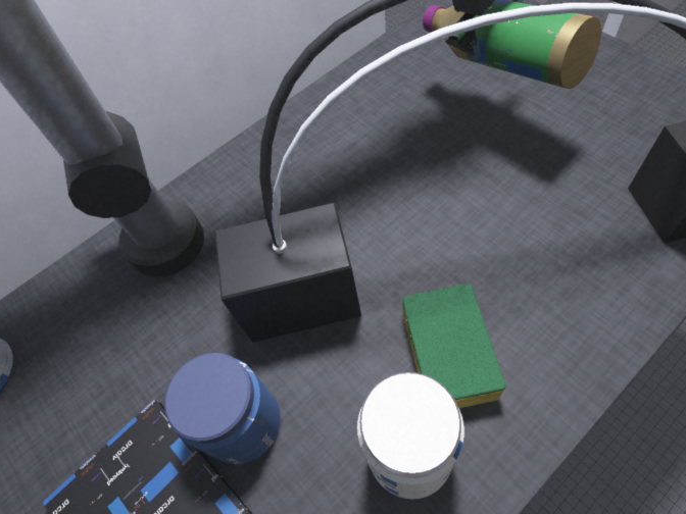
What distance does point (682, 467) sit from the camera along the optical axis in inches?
41.27

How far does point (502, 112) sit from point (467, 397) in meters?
0.397

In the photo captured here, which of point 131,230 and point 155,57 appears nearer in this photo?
point 131,230

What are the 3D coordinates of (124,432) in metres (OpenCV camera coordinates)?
(-0.212, 0.171, 0.493)

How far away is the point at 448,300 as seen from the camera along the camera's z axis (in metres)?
0.495

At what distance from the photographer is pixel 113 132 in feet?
1.506

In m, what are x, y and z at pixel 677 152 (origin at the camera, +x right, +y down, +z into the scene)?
(0.327, -0.102, 0.488)

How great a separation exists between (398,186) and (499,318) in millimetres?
206

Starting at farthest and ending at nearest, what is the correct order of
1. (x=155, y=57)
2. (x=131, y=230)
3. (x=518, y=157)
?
(x=155, y=57) → (x=518, y=157) → (x=131, y=230)

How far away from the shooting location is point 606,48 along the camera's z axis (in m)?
0.706

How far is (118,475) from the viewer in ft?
1.550

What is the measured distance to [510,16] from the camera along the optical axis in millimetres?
328

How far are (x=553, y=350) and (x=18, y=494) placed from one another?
0.537 m

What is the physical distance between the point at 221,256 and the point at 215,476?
201 mm

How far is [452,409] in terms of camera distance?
354mm

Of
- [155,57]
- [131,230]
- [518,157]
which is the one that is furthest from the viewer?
[155,57]

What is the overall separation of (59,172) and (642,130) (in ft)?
2.772

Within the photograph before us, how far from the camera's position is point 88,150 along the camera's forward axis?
0.442 m

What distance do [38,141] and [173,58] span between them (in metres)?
0.240

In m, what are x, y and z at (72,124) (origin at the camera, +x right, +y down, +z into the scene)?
(-0.221, -0.108, 0.418)

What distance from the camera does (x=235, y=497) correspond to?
17.80 inches

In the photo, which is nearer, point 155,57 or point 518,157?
point 518,157
